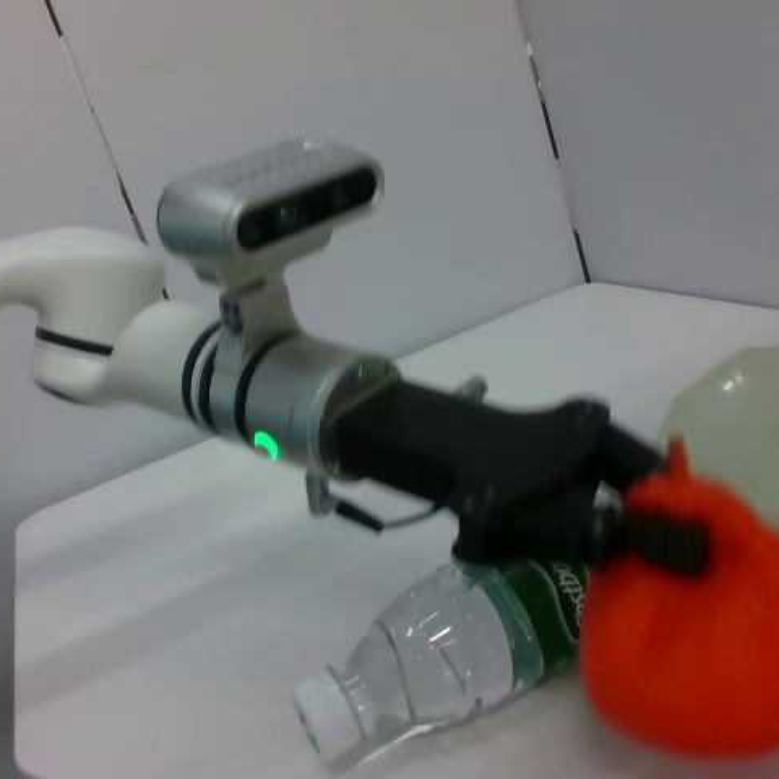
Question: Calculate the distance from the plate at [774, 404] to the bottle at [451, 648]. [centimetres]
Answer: It's about 24.5 centimetres.

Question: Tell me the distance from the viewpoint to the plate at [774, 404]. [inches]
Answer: Roughly 20.7 inches.

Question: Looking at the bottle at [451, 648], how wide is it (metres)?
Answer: That'd be about 0.057 metres.

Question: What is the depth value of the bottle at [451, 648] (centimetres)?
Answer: Close to 39.7 centimetres.

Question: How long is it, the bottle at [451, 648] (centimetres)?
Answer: I'd say 11.4 centimetres.

